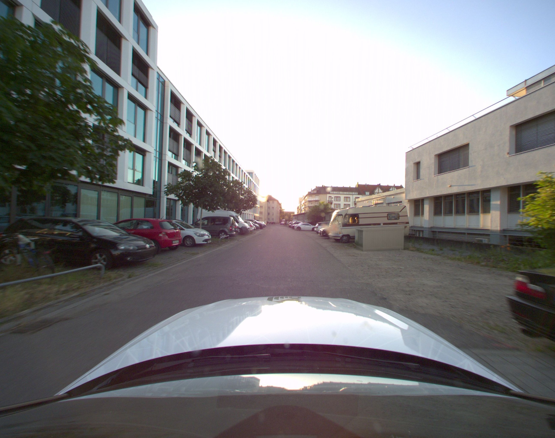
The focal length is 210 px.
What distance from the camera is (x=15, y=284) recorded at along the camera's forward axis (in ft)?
12.4

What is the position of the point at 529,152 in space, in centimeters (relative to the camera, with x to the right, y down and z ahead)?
(1338, -348, 1122)

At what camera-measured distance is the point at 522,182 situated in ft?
38.2

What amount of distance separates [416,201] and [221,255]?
19992 millimetres

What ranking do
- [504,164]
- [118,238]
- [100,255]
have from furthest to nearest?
[504,164]
[118,238]
[100,255]

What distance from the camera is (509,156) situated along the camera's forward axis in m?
12.1

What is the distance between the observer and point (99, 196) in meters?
12.8

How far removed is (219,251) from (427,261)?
30.5ft

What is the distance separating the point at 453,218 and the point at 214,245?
60.2 ft

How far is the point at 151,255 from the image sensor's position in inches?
276

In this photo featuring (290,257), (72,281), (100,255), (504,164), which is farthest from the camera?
(504,164)

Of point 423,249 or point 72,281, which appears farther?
point 423,249

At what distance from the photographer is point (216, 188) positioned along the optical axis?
42.3ft

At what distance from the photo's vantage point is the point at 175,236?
9.54 m

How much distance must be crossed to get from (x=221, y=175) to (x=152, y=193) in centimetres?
712

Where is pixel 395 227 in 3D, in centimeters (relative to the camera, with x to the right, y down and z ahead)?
(819, 70, 1494)

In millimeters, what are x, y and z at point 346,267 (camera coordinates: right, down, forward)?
(2239, 1663, 7106)

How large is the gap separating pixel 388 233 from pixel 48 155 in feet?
44.9

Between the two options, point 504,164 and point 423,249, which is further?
point 504,164

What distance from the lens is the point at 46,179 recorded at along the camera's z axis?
16.5ft

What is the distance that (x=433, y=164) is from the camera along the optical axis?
1761 cm

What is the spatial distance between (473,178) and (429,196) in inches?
155

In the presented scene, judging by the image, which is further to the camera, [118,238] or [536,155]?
[536,155]
